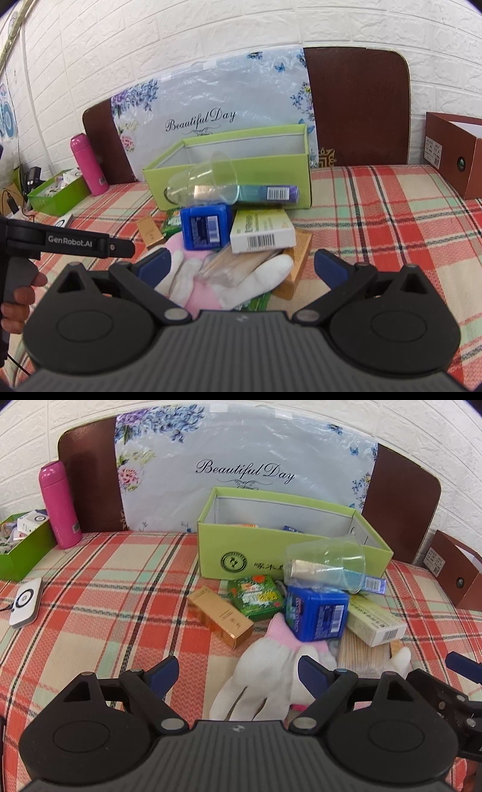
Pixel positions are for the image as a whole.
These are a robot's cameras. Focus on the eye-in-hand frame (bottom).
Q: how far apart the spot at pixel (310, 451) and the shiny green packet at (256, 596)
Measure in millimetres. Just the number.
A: 273
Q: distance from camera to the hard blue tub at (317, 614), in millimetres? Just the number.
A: 218
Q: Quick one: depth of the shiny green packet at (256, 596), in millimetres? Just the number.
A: 277
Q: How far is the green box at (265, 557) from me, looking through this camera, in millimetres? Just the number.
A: 284
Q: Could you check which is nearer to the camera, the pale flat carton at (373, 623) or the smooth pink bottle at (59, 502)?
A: pale flat carton
